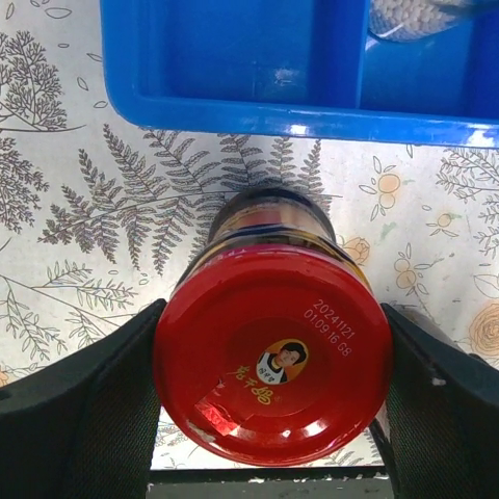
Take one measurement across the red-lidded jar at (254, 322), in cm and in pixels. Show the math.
Actual size ≈ 6.2 cm
Edge pixels: (181, 280), (384, 397)
Size in pixels = √((384 − 181)² + (397 − 280)²) = 234 px
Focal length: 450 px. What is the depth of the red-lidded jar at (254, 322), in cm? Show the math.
Distance from the camera = focal length × actual size ÷ size in pixels = 450 × 6.2 ÷ 234 = 11.9 cm
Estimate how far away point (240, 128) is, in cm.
15.2
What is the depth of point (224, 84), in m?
0.223
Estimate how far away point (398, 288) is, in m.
0.276
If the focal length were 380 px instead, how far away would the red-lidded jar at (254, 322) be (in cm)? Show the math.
Distance from the camera = focal length × actual size ÷ size in pixels = 380 × 6.2 ÷ 234 = 10.1 cm
